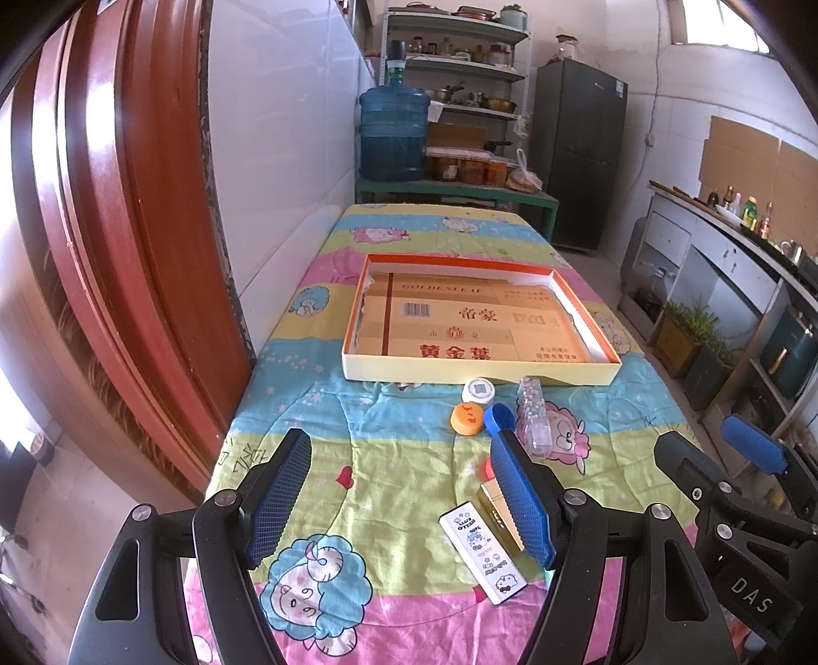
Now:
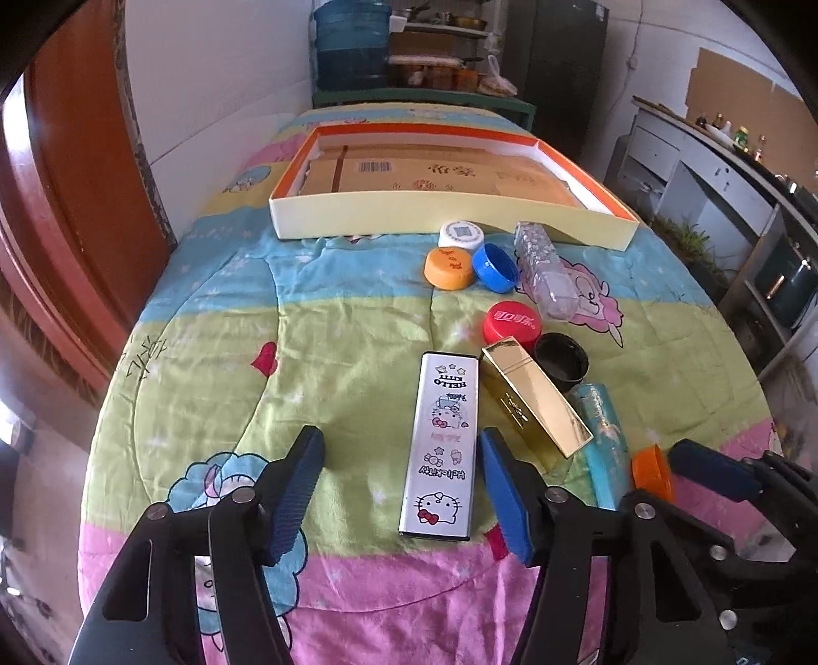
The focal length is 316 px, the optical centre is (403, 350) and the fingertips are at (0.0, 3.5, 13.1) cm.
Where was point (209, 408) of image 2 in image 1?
[308, 506]
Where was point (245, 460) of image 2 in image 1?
[333, 538]
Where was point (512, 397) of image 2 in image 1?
[495, 513]
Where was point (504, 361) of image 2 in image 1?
[495, 491]
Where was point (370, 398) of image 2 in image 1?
[413, 510]
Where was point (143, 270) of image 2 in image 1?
[231, 383]
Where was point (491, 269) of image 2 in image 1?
[494, 425]
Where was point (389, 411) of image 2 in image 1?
[425, 519]
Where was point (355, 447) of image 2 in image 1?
[403, 537]
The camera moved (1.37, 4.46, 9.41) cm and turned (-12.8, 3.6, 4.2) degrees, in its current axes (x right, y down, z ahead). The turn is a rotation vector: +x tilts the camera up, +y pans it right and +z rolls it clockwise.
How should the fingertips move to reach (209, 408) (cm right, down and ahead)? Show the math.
In image 1: (308, 506)
Lens distortion: too large to triangulate
Estimated depth: about 12.5 cm
Right of the camera: about -9.0 cm
Down from the camera: about 2.7 cm
From the fingertips = (right, down, depth) - fingertips = (-9.0, 2.7, 12.5) - (0.0, 3.5, 13.1) = (-9.0, -0.8, -0.6) cm
Between the fingers? no
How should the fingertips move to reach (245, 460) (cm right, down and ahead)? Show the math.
In image 1: (333, 538)
Lens distortion: too large to triangulate
Estimated depth: about 11.3 cm
Right of the camera: about -6.5 cm
Down from the camera: about 4.5 cm
From the fingertips = (right, down, depth) - fingertips = (-6.5, 4.5, 11.3) - (0.0, 3.5, 13.1) = (-6.5, 1.0, -1.8) cm
Between the fingers? no
